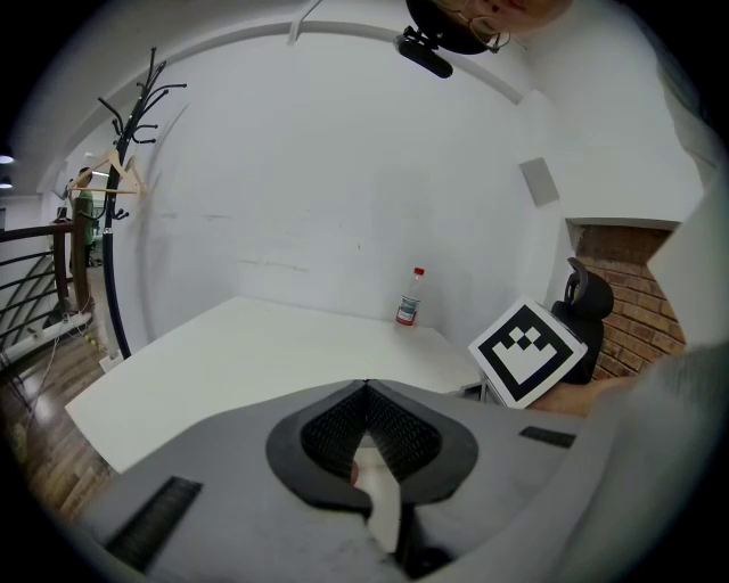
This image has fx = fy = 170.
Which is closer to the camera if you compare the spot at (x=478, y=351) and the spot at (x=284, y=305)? The spot at (x=478, y=351)
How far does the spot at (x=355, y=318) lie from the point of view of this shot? About 26 inches
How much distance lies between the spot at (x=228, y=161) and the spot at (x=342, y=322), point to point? About 32 inches
